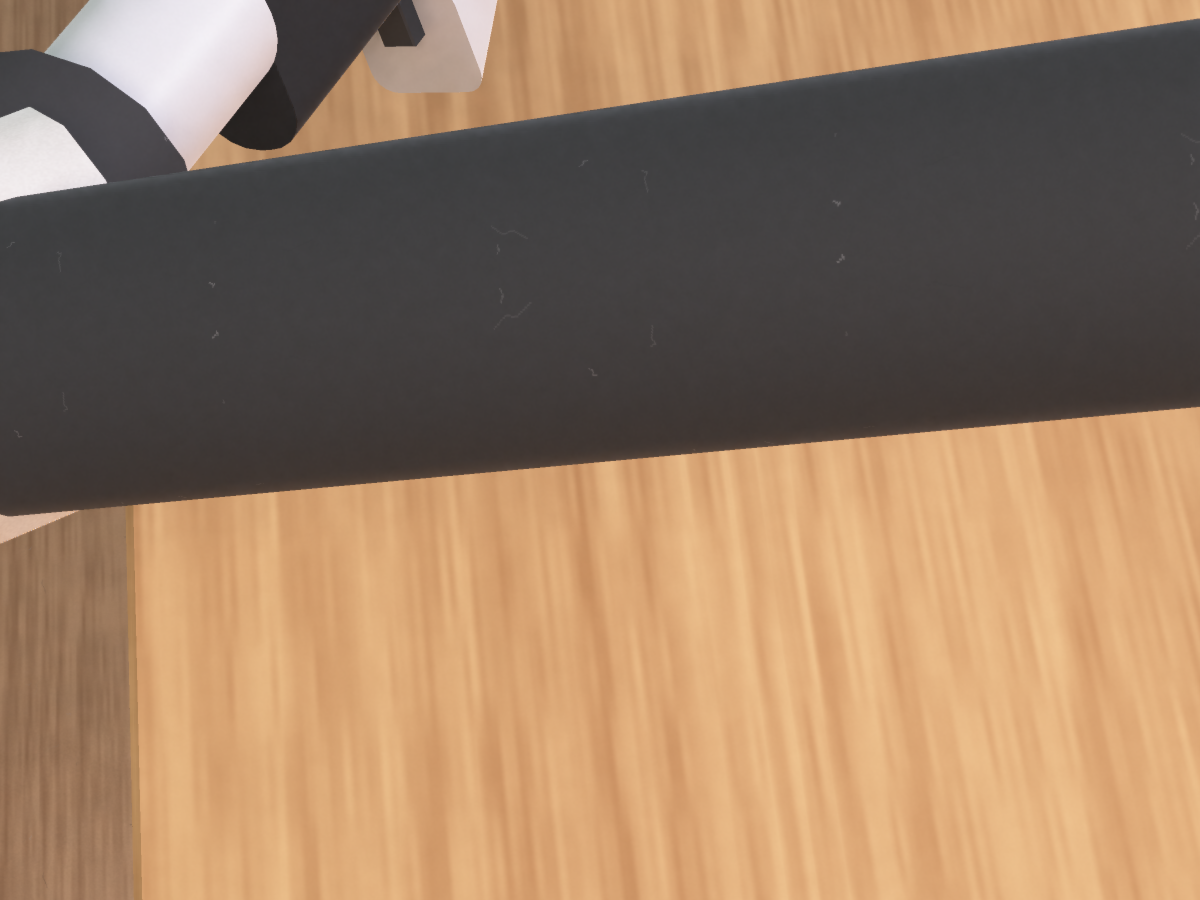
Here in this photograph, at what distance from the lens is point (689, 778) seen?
1002 mm

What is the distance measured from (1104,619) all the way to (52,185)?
299 mm

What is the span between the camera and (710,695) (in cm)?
101.9

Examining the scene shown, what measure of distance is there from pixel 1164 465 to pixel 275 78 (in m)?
0.247

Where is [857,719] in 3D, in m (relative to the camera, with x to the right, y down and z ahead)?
(0.060, 0.063, 1.015)

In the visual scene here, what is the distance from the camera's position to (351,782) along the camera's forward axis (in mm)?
999

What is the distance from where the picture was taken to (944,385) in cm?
72.5

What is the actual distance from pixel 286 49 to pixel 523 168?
227mm

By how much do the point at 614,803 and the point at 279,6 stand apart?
0.647 feet

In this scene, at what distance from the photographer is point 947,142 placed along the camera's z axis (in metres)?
0.713

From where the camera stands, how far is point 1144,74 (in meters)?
0.697

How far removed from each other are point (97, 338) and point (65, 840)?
105.7 centimetres

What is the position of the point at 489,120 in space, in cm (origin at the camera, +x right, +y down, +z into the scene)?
(-2.9, -8.8, 115.4)

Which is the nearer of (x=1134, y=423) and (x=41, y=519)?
(x=41, y=519)

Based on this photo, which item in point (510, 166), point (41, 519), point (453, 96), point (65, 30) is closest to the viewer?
point (510, 166)

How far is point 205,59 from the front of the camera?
947mm

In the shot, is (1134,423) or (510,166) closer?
(510,166)

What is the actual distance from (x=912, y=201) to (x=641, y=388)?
2.66 inches

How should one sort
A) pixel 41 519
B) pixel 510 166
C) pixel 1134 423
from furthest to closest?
pixel 1134 423, pixel 41 519, pixel 510 166

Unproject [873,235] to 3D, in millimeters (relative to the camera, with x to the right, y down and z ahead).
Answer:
(45, -35, 718)

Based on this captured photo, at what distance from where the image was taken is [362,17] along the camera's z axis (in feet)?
3.316

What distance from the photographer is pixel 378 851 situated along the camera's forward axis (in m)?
0.985
